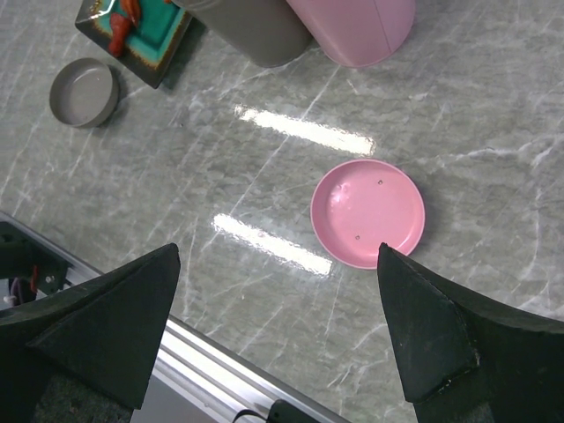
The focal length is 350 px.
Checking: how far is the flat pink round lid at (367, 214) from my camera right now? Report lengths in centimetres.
36.2 cm from the camera.
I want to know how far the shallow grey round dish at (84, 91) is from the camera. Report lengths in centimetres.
The depth is 54.2 cm.
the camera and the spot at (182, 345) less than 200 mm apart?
Nope.
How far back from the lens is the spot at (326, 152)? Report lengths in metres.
Around 0.391 m.
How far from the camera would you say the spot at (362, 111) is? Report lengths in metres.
I'd say 0.374 m.
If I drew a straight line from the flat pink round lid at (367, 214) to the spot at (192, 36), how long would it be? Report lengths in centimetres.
Around 33.8 cm.
